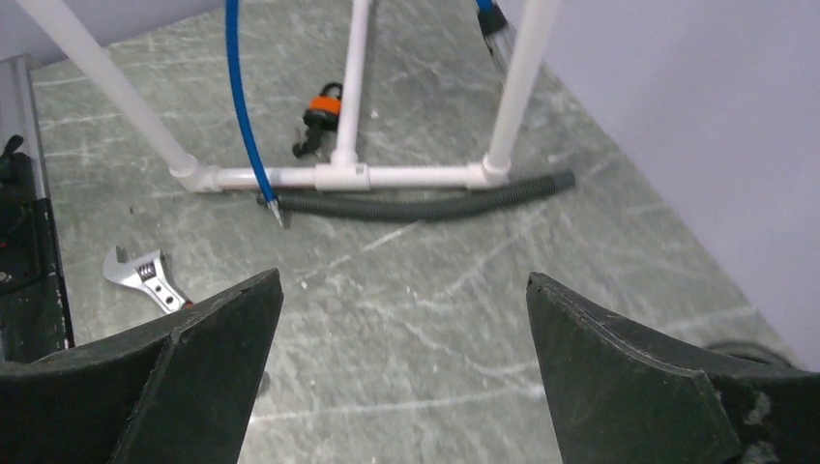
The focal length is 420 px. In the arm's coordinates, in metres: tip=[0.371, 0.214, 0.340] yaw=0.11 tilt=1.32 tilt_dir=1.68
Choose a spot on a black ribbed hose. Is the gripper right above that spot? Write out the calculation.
Black ribbed hose: pixel (297, 202)
Where the gripper would land: (416, 382)
Error right in the image ≈ -0.147 m
Error up in the image ≈ 0.206 m
Image right, in the arm's axes = (cos(yaw), sin(yaw)) = (cos(0.11), sin(0.11)) = (0.994, 0.110)
Image up, in the arm's axes = (-sin(yaw), cos(yaw)) = (-0.110, 0.994)
Move = error right * image right + error up * image up = -0.147 * (0.994, 0.110) + 0.206 * (-0.110, 0.994) = (-0.169, 0.189) m
Target = tip + move = (0.371, 0.214) + (-0.169, 0.189) = (0.202, 0.403) m
Length of the move = sqrt((-0.169)^2 + 0.189^2) = 0.254 m
Lined up (within 0.02 m)? 0.254 >= 0.02, so no
